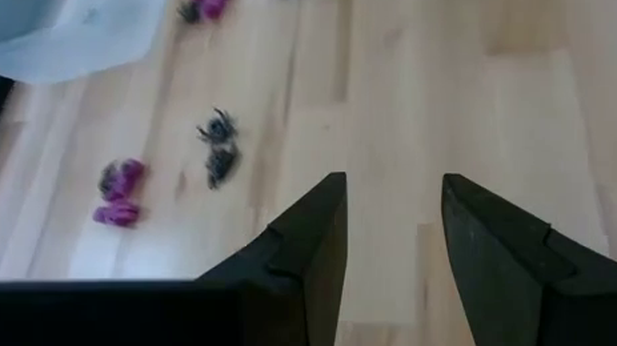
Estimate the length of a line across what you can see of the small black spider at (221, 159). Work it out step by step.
Physical size ≈ 3.0 cm
Edges: (208, 185), (229, 145)
Size in the image = √((229 - 208)² + (185 - 145)²) = 45 px
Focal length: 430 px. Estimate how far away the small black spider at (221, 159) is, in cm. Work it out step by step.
Distance = focal length · physical size / size in the image = 430 · 3.0 / 45 = 28.7 cm
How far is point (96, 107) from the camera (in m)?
0.385
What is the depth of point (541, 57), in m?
0.235
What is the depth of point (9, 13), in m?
0.437
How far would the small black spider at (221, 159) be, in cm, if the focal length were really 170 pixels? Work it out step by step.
Distance = focal length · physical size / size in the image = 170 · 3.0 / 45 = 11.3 cm
